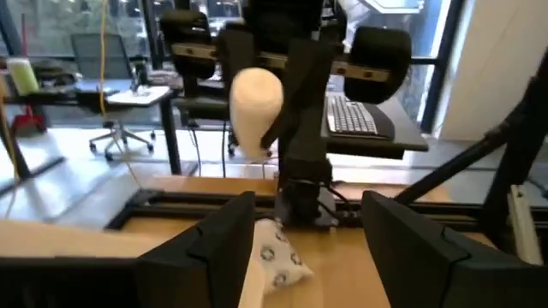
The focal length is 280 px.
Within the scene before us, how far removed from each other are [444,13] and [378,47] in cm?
346.4

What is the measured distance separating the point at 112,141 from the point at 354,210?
116.75 inches

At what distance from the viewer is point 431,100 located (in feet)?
10.549

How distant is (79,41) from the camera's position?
2.512m

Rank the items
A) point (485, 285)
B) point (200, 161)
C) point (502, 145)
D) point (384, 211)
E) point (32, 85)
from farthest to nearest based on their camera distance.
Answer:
1. point (200, 161)
2. point (32, 85)
3. point (502, 145)
4. point (384, 211)
5. point (485, 285)

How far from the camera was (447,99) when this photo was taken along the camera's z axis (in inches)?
118.78

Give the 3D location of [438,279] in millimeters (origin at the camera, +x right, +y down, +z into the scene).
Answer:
(36, 28, 62)

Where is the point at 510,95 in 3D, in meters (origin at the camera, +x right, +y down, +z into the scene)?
(2.470, -0.649, 2.892)

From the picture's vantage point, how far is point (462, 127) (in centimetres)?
309.2

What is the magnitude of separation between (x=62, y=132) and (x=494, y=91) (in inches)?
189.48

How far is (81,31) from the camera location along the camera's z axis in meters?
2.764

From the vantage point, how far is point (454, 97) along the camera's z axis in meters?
2.968

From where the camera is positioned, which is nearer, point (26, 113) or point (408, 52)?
point (408, 52)

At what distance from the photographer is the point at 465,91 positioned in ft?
9.619

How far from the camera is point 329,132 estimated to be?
0.820m

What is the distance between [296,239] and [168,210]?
0.883ft

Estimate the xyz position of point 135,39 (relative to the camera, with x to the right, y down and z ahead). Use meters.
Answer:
(-1.479, -1.230, 2.886)

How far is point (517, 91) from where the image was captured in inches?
113.01

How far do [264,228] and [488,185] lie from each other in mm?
2569

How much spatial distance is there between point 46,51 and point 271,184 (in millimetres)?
3429

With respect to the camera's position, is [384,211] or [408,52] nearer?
[384,211]

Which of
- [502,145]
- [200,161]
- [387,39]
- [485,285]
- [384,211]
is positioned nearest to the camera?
[485,285]

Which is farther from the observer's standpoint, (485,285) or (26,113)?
(26,113)
